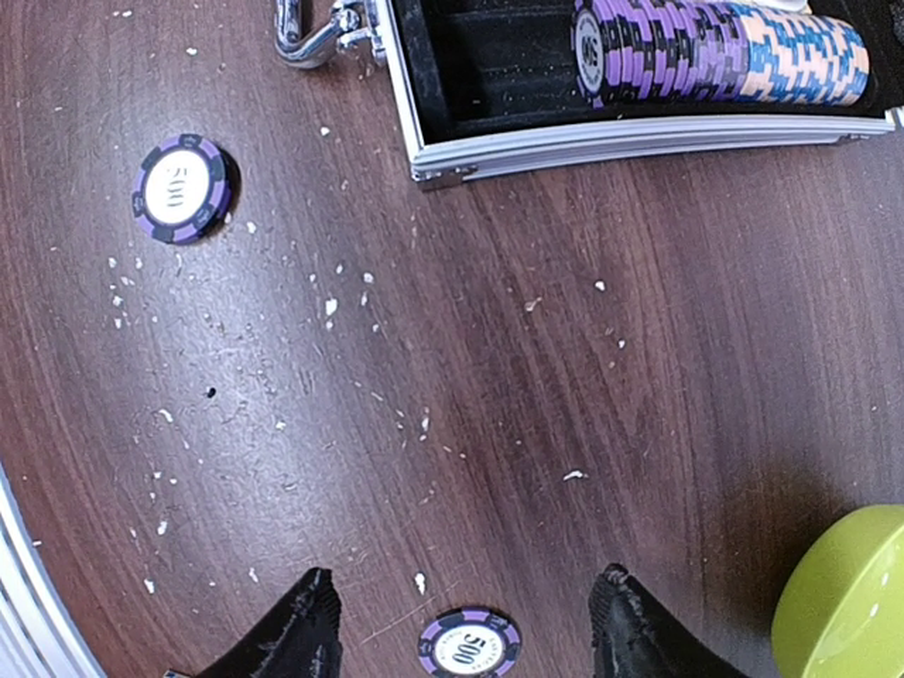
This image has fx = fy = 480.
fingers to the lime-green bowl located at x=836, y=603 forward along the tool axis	0.3in
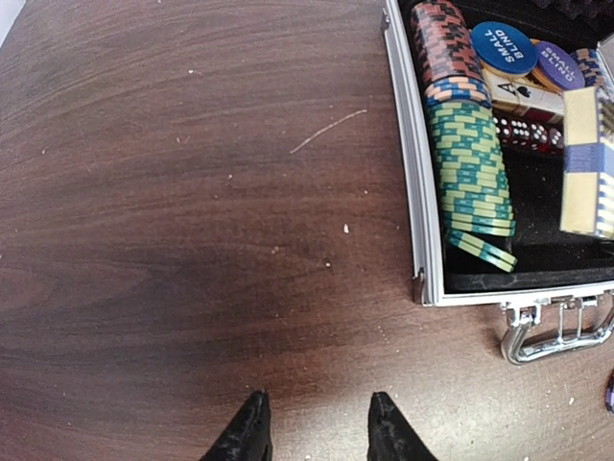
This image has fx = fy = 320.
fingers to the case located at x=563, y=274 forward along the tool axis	2.0in
